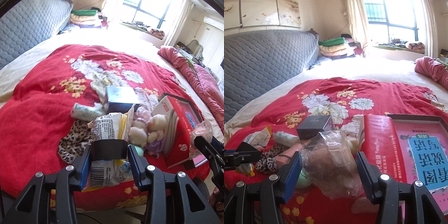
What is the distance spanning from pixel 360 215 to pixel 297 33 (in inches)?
66.76

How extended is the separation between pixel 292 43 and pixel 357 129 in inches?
49.77

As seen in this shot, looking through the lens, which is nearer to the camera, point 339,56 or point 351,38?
point 339,56

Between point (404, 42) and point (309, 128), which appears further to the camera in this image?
point (404, 42)

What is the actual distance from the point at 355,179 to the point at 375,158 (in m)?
0.068

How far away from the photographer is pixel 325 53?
1801 mm

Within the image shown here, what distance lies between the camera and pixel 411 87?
0.576 metres

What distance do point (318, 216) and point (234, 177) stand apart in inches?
9.91

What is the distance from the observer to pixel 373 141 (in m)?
0.184

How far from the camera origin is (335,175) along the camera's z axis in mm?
95

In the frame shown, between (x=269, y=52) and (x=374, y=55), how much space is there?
2.367 metres

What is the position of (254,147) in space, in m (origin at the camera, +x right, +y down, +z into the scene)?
(-0.138, 0.058, 0.163)

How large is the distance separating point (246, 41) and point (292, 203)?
1005 mm

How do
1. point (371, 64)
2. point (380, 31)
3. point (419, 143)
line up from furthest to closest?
1. point (380, 31)
2. point (371, 64)
3. point (419, 143)

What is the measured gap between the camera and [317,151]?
0.102 m

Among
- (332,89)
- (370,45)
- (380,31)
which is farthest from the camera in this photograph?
(380,31)

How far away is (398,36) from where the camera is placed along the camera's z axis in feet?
8.657

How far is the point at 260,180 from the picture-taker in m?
0.206

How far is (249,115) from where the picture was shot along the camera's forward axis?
488 mm

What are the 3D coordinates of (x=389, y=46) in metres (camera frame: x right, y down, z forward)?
(1.306, -1.641, 2.420)

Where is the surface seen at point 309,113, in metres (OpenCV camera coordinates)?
(-0.102, 0.004, 0.448)

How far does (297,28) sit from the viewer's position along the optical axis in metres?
1.489

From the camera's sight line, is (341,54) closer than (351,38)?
Yes
